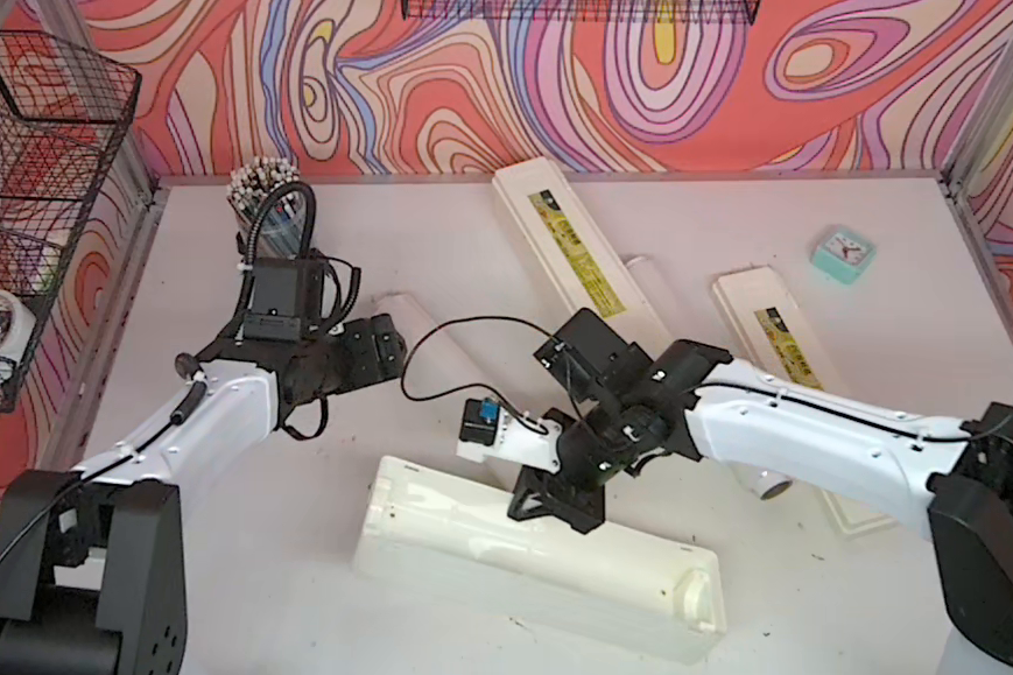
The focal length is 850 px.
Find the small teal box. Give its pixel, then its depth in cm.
(842, 255), 111.2 cm
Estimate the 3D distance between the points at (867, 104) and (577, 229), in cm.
46.1
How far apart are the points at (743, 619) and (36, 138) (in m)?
0.946
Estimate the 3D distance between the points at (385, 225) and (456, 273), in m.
0.226
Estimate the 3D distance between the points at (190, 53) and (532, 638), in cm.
81.6
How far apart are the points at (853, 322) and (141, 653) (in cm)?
92.0
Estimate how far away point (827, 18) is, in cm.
108.3
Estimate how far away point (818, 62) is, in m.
1.136
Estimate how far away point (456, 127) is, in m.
1.198
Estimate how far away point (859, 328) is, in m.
1.078
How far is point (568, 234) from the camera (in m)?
1.049
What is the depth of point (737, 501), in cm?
93.2
